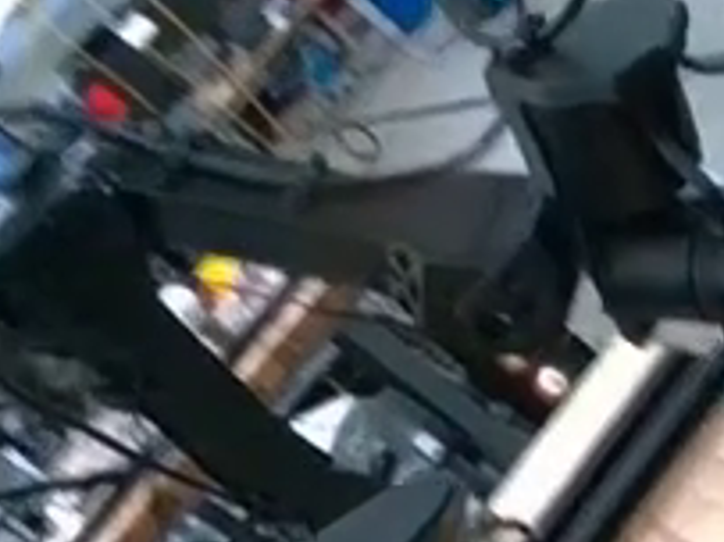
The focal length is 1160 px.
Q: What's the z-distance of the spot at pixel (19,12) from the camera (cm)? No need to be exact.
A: 501
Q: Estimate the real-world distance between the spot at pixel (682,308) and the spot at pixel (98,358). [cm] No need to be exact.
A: 30
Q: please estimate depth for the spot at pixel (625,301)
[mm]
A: 454
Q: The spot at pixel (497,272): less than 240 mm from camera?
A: nope
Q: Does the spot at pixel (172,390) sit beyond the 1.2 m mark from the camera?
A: nope
